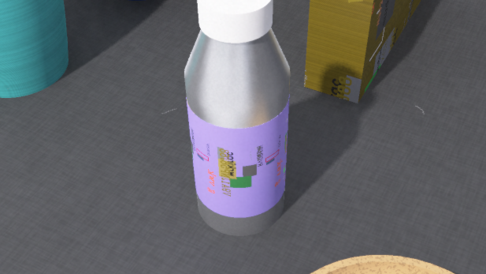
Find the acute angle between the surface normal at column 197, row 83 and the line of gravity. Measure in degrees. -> 68°
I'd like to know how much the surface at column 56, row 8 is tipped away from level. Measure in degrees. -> 85°
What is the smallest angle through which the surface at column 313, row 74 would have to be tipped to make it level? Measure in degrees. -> 90°
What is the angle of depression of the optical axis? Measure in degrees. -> 44°
